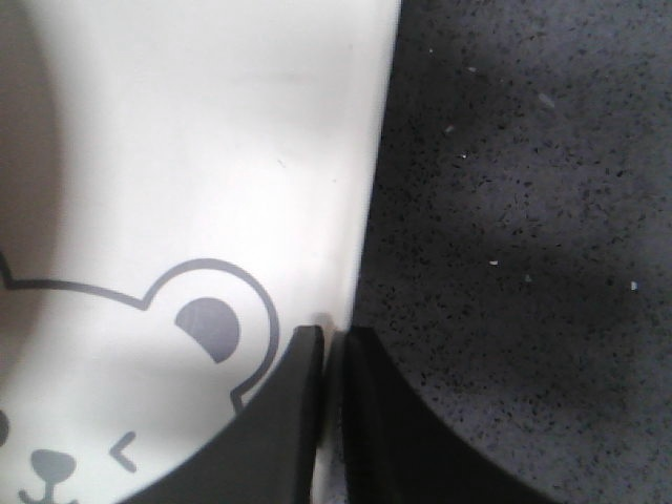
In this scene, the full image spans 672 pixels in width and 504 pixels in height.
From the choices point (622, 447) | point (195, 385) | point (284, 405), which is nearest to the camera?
point (284, 405)

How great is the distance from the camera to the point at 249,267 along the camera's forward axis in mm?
136

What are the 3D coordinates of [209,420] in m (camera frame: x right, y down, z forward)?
(-0.032, 0.048, 0.134)

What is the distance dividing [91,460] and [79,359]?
1.02 inches

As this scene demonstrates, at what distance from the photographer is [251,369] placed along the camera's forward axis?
5.28 inches

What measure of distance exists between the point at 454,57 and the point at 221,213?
11.7cm

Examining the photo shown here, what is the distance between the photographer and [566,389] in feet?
0.636

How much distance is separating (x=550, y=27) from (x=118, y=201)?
16.6cm

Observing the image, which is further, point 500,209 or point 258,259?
point 500,209

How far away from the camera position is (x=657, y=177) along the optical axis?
0.193 metres

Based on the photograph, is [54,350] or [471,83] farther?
[471,83]

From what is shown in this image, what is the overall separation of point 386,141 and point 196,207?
0.091 m

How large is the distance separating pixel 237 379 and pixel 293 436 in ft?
0.211

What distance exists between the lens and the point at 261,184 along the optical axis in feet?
0.453

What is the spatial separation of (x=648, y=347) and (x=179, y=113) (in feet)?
0.595

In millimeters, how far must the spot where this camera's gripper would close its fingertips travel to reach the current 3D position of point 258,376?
25

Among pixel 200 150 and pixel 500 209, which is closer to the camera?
pixel 200 150

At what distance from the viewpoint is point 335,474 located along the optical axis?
19.7cm

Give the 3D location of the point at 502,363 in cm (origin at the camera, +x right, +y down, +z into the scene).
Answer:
(6.3, 4.8, 19.5)

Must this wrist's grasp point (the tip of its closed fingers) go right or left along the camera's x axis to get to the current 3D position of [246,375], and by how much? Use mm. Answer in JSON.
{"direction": "left", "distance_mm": 23}

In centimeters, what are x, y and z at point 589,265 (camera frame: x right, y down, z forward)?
(9.4, 1.1, 19.4)

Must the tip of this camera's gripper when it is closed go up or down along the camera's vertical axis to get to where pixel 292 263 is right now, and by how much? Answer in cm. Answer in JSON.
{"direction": "up", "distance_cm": 2.3}

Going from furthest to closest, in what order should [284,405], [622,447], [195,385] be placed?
[622,447], [195,385], [284,405]

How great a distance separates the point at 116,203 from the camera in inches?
5.50

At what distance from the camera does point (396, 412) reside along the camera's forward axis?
0.081 meters

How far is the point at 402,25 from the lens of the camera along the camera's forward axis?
0.664 feet

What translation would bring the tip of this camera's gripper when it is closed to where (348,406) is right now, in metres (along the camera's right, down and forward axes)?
(0.002, 0.003, -0.020)
